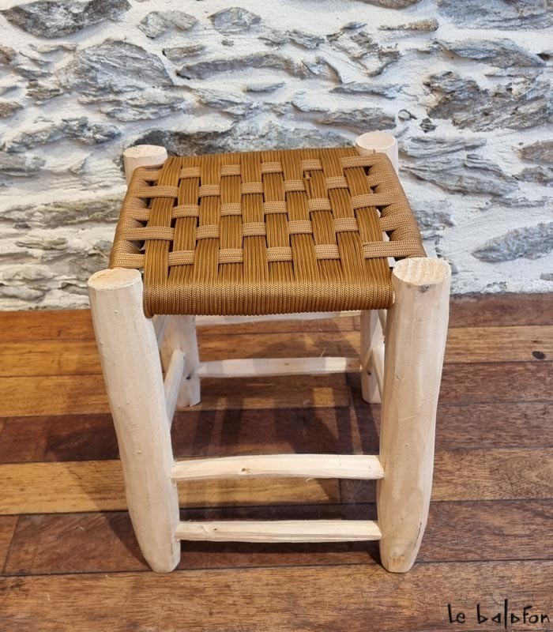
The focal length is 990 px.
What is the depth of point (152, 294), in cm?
102.6
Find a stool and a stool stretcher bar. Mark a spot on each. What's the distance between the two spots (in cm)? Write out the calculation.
Stool: at (268, 275), depth ≈ 104.2 cm
Stool stretcher bar: at (280, 467), depth ≈ 111.7 cm
Difference across the image ≈ 21.5 cm
Depth difference = 111.7 - 104.2 = 7.5 cm
Total distance = √(difference across the image² + depth difference²) = √(21.5² + 7.5²) = 22.8 cm
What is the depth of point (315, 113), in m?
1.49
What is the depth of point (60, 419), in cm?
144.9
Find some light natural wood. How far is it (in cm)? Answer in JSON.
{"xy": [410, 405], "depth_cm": 106.7}
